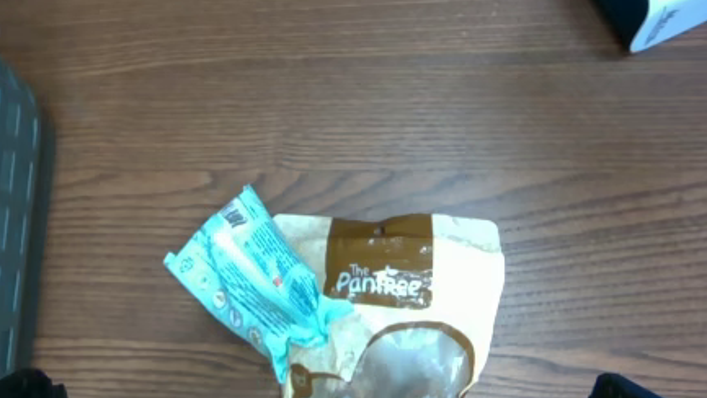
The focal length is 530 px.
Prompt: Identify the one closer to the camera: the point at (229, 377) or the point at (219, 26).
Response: the point at (229, 377)

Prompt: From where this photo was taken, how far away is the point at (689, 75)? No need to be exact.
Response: 0.39 meters

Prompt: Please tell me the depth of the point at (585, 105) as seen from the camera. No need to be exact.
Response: 0.39 meters

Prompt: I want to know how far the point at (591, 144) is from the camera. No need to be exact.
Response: 0.38 meters

